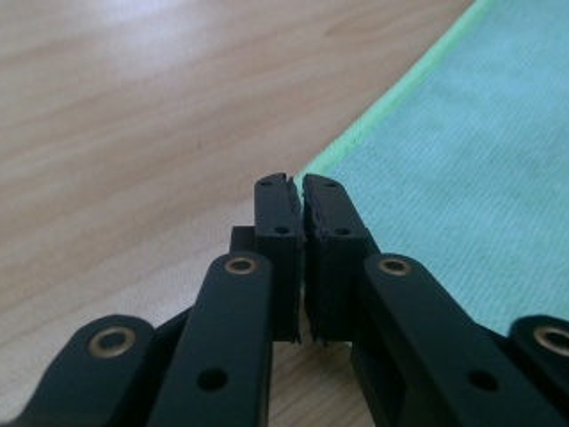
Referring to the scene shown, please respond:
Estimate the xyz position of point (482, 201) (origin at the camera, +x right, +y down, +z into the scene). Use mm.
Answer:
(74, -4, 146)

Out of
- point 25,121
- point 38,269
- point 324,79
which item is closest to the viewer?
point 38,269

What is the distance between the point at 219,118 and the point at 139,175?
0.125ft

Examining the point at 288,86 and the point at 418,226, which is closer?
the point at 418,226

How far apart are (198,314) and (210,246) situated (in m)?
0.06

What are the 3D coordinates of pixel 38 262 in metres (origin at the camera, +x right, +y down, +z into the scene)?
(-0.075, 0.015, 0.115)

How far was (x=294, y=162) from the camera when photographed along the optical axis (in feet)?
0.47

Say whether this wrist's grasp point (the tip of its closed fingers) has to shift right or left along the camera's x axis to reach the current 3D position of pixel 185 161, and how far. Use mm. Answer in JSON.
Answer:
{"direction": "left", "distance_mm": 41}

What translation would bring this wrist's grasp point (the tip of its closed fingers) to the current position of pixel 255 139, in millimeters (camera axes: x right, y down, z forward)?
(-17, -30, 34)

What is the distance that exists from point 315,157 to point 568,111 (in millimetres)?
120

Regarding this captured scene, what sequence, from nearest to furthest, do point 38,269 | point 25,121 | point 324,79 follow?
point 38,269, point 25,121, point 324,79

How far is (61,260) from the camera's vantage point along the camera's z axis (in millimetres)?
116

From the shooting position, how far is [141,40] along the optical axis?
0.535 ft

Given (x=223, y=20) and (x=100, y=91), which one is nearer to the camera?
(x=100, y=91)

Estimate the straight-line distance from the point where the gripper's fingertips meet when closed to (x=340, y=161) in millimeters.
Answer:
44

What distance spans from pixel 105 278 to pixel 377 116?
0.12m

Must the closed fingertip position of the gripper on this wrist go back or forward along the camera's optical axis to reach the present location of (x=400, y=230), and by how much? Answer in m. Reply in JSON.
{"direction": "forward", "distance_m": 0.022}

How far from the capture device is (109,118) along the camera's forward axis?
5.60 inches

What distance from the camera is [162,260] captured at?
12.0 centimetres

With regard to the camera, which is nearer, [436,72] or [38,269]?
[38,269]

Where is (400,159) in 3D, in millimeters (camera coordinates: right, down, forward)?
(45, -21, 150)

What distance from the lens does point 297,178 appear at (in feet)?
0.46

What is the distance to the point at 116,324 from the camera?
63mm

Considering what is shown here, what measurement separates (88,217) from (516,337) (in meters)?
0.12

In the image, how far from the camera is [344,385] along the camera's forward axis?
4.36 inches

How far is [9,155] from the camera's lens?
0.13m

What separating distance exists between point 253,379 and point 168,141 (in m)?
0.11
